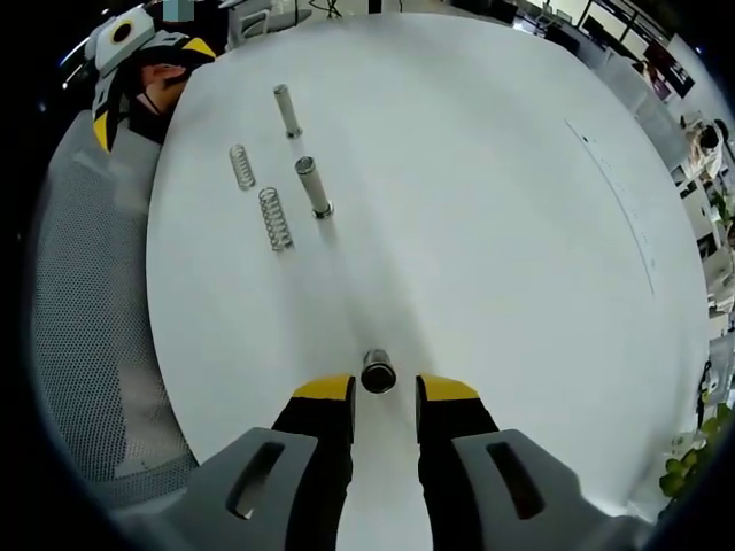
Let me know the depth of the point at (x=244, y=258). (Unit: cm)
16.7 cm
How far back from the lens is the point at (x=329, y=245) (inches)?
6.7 in
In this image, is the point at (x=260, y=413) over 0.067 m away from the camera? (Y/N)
Y
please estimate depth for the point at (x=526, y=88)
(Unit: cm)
24.8 cm
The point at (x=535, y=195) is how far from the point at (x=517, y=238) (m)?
0.059 m
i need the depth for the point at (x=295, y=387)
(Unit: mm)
145 mm
